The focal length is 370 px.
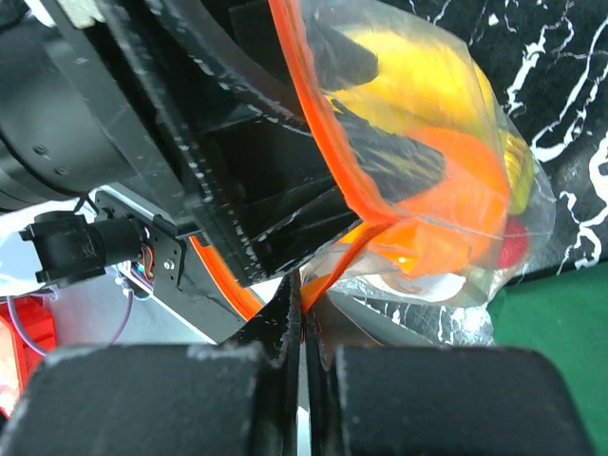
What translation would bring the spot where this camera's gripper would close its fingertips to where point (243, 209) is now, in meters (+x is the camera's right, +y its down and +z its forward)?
(-0.018, -0.026, -0.032)

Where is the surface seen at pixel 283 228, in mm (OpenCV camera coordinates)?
(-9, -1, 136)

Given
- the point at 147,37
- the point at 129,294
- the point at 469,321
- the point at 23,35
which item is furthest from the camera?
the point at 129,294

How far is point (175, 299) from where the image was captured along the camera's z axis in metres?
0.52

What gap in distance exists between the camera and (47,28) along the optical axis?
0.290 ft

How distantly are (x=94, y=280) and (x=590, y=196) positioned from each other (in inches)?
27.17

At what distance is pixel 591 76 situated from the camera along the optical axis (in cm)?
23.9

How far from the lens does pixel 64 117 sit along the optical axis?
109mm

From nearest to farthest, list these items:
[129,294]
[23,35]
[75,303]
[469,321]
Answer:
[23,35], [469,321], [129,294], [75,303]

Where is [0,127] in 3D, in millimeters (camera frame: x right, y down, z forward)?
(-91, -31, 109)

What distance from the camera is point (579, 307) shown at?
24.9 cm

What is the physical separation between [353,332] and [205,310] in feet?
1.44

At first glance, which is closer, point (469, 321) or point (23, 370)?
point (469, 321)

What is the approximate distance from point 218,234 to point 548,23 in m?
0.27

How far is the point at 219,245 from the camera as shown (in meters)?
0.12

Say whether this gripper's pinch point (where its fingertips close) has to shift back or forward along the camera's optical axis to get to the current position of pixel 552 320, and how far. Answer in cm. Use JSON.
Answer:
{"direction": "forward", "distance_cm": 11.0}

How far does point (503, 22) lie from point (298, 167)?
0.767 feet

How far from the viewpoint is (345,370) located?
1.32 inches

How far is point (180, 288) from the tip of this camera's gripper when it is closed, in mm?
405

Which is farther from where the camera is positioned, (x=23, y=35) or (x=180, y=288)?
(x=180, y=288)

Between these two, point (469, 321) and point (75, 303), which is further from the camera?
point (75, 303)

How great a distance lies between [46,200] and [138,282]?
0.47 metres

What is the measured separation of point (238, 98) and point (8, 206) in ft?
0.34

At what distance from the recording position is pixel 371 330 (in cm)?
37.1

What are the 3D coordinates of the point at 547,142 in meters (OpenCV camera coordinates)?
(0.169, -0.063, 0.259)

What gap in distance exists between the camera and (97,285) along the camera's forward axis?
2.077 feet

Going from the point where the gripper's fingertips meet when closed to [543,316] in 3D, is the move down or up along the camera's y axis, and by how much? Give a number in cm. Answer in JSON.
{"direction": "down", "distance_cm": 4.1}
